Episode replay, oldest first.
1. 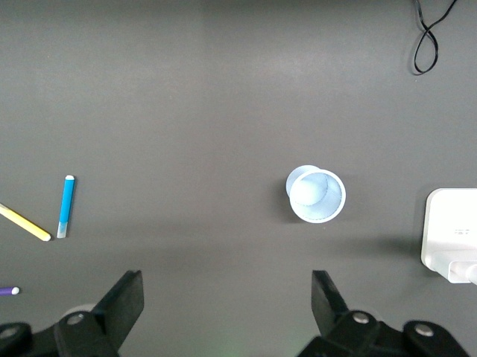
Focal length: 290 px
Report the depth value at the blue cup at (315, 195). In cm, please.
55.4 centimeters
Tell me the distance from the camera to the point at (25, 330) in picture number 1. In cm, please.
9.8 centimeters
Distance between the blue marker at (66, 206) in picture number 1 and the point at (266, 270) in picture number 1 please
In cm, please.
42.8 centimeters
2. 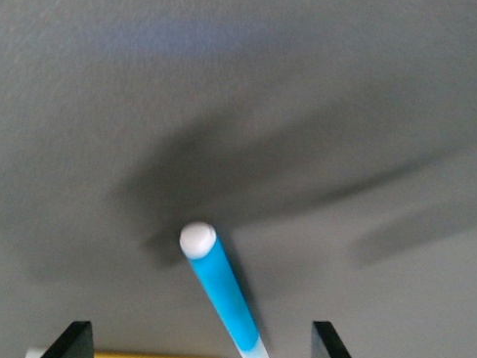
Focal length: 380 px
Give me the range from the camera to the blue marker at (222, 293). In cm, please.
17.0 centimeters
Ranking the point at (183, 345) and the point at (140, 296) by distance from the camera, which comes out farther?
The point at (183, 345)
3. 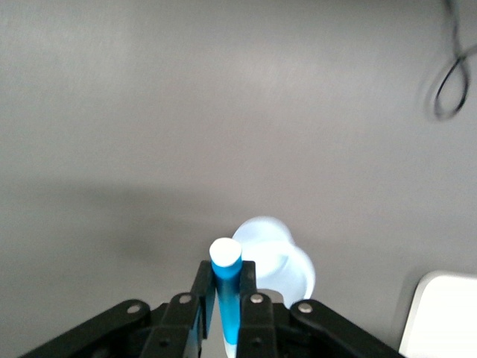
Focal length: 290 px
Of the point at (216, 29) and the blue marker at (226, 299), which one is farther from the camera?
The point at (216, 29)
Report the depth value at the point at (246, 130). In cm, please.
36.2 centimeters
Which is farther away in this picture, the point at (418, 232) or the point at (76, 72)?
The point at (418, 232)
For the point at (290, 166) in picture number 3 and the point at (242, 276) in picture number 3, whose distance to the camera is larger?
The point at (290, 166) in picture number 3
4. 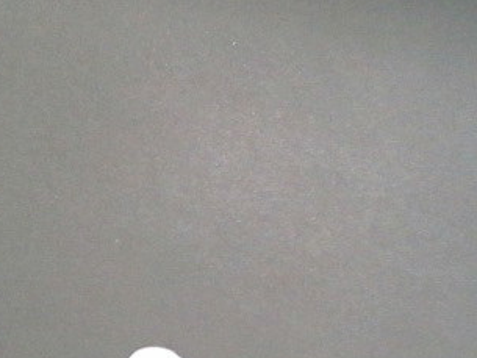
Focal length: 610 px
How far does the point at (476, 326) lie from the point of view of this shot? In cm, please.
32.7 centimeters
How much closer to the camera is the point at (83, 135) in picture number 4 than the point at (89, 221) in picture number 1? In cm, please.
28.9 centimeters
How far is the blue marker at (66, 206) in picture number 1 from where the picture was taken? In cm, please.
57.9 centimeters
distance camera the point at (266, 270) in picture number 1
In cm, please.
60.0 centimeters
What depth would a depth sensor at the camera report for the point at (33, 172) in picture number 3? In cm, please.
35.6 centimeters
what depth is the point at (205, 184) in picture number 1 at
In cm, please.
57.1 centimeters
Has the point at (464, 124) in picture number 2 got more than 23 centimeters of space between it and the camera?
No
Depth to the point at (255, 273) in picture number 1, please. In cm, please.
60.2 centimeters
